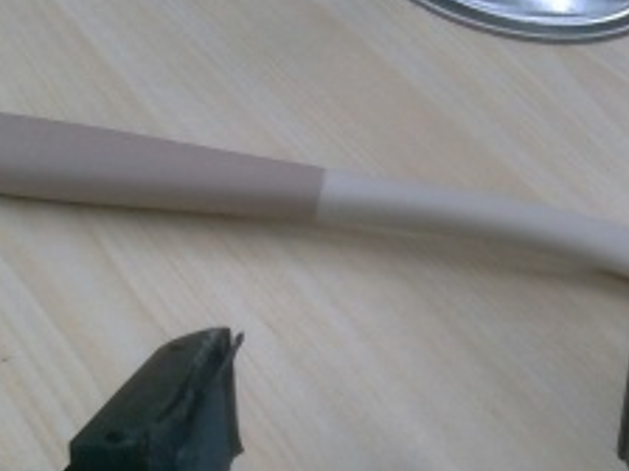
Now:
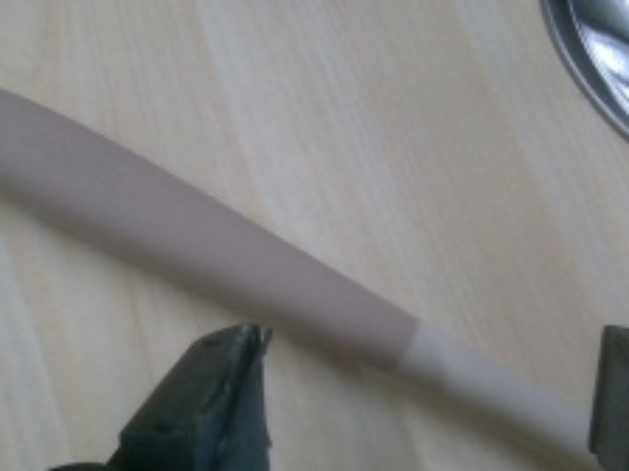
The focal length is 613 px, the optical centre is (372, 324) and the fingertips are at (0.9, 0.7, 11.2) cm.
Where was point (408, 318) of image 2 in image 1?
[315, 169]
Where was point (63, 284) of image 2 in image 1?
[32, 240]
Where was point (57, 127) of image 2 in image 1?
out of view
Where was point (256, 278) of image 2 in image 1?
[185, 176]
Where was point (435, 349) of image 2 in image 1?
[345, 186]
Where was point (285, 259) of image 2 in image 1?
[202, 156]
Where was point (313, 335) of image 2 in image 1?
[243, 205]
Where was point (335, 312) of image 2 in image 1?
[257, 184]
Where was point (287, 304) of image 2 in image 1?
[213, 188]
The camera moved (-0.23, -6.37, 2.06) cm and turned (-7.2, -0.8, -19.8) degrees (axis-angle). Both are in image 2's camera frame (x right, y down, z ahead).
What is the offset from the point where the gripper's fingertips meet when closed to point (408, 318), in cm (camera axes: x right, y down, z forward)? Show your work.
Match in image 1: (315, 169)
Lens distortion: small
Without the rotation = (315, 169) rotated by (7.2, 0.8, 19.8) degrees = (393, 76)
Shift in y = 76 − 318 = -242 px
Pixels from centre = 76 − 324 = -248 px
Depth = (focal length × move down − pixels from centre × move ahead) ÷ shift = (613 × (-6.37) − (-248) × 2.06) ÷ (-242) = (-3904.81 − (-510.88)) ÷ (-242) = -3393.93 ÷ (-242) = 14.0 cm
Right of the camera = (x − centre x) × depth ÷ focal length = (408 − 372) × 14.0 ÷ 613 = 0.8 cm
Down from the camera = (y − centre y) × depth ÷ focal length = (318 − 324) × 14.0 ÷ 613 = -0.1 cm
From the fingertips = (right, down, depth) − fingertips = (0.8, -0.1, 14.0) − (0.9, 0.7, 11.2) = (-0.1, -0.8, 2.8) cm
Between the fingers? no
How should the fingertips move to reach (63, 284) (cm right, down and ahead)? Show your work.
Match in image 1: (32, 240)
Lens distortion: small
Without the rotation = (32, 240) rotated by (7.2, 0.8, 19.8) degrees = (94, 49)
Shift in y = 49 − 284 = -235 px
Pixels from centre = 49 − 324 = -275 px
Depth = (focal length × move down − pixels from centre × move ahead) ÷ shift = (613 × (-6.37) − (-275) × 2.06) ÷ (-235) = (-3904.81 − (-566.5)) ÷ (-235) = -3338.31 ÷ (-235) = 14.2 cm
Right of the camera = (x − centre x) × depth ÷ focal length = (63 − 372) × 14.2 ÷ 613 = -7.2 cm
Down from the camera = (y − centre y) × depth ÷ focal length = (284 − 324) × 14.2 ÷ 613 = -0.9 cm
From the fingertips = (right, down, depth) − fingertips = (-7.2, -0.9, 14.2) − (0.9, 0.7, 11.2) = (-8.1, -1.6, 3.0) cm
Between the fingers? no
